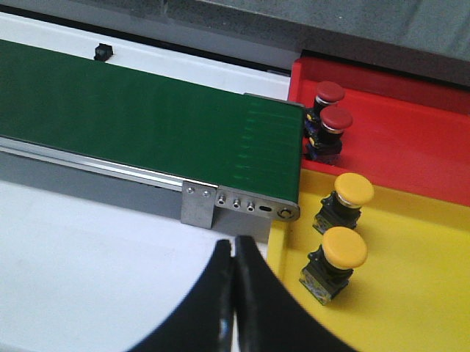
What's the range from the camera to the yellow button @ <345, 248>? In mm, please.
297 mm.
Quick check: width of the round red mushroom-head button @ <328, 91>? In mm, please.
34 mm.
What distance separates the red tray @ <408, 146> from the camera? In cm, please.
51.6 cm.
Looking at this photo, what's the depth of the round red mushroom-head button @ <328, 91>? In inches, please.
17.7 in.
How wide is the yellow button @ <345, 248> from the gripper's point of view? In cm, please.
3.6 cm.
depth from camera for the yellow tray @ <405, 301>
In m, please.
0.355 m.
